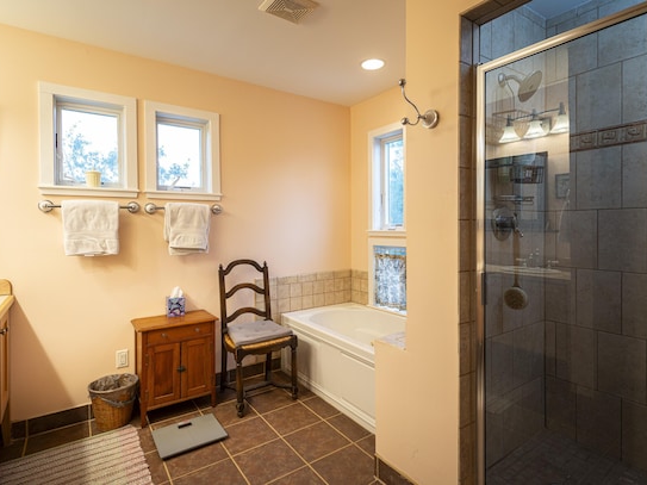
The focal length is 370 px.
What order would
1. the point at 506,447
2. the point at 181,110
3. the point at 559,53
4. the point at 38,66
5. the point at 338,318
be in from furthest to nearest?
the point at 338,318, the point at 181,110, the point at 38,66, the point at 506,447, the point at 559,53

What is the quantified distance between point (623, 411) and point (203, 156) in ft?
9.76

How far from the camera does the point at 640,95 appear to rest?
1.17 meters

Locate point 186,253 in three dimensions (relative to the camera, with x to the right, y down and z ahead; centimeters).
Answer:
(-100, 8, 272)

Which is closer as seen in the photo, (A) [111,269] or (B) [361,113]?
(A) [111,269]

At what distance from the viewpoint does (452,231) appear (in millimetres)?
1497

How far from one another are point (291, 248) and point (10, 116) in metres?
2.09

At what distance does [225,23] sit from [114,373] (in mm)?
2397

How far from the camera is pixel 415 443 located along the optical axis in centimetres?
167

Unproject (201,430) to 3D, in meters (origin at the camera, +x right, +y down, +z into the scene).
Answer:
(-0.76, 1.18, 2.33)

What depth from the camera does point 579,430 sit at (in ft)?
5.22

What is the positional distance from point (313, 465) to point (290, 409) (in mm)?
647

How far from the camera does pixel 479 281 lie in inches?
58.7

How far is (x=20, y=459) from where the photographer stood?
82.4 inches

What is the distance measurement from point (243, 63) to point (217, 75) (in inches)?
12.9

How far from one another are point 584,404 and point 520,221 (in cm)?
85

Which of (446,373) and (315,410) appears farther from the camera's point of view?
(315,410)

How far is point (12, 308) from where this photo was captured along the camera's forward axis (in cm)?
227

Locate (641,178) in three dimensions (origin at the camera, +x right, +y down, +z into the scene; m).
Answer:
(1.03, -0.21, 1.17)

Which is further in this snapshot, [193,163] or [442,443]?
[193,163]

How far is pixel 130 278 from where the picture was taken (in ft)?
8.60

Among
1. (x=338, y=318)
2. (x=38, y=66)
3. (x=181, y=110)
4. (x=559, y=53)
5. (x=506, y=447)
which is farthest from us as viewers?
(x=338, y=318)

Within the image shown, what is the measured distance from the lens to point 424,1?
61.3 inches
